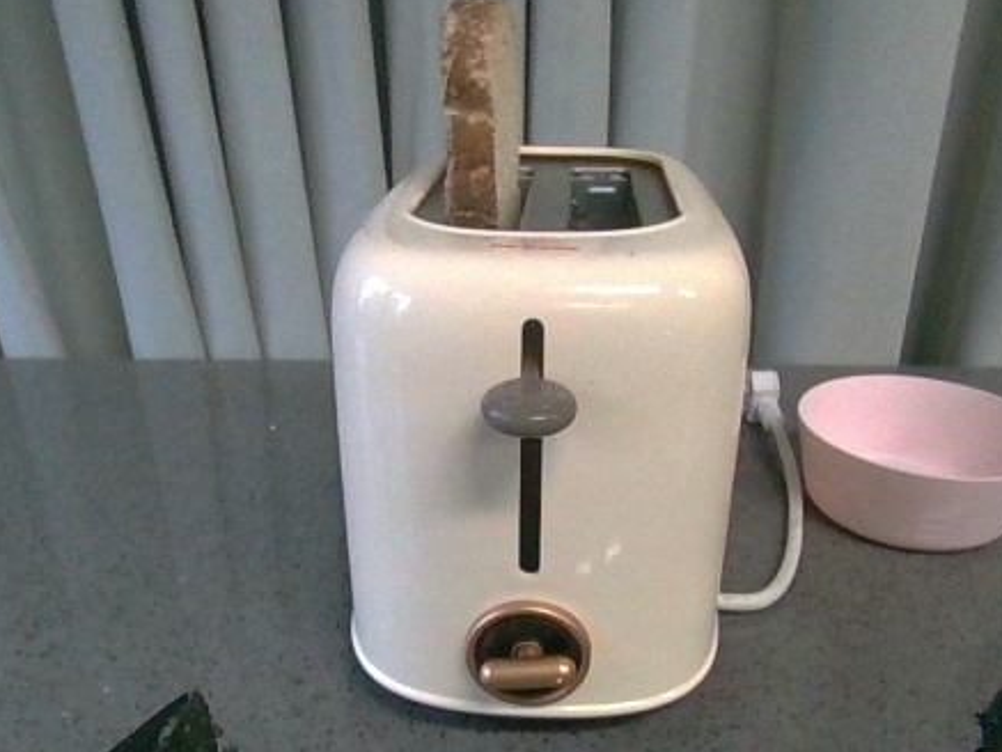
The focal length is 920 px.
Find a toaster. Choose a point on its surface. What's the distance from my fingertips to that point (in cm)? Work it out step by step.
Where the fingertips would meet: pixel (581, 705), depth: about 10.2 cm
Toaster: pixel (539, 374), depth: about 24.2 cm
Ahead = object depth - fingertip depth = 24.2 - 10.2 = 14.0 cm
Right of the fingertips: about 0.1 cm
Down from the fingertips: about -5.8 cm
Distance = sqrt(ahead^2 + right^2 + down^2) = sqrt(14.0^2 + 0.1^2 + (-5.8)^2) = 15.2 cm
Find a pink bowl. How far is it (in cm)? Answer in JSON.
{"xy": [943, 436], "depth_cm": 47.6}
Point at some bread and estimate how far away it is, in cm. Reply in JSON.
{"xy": [480, 42], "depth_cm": 29.0}
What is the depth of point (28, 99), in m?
0.563
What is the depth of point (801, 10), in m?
0.530
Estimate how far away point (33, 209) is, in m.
0.595
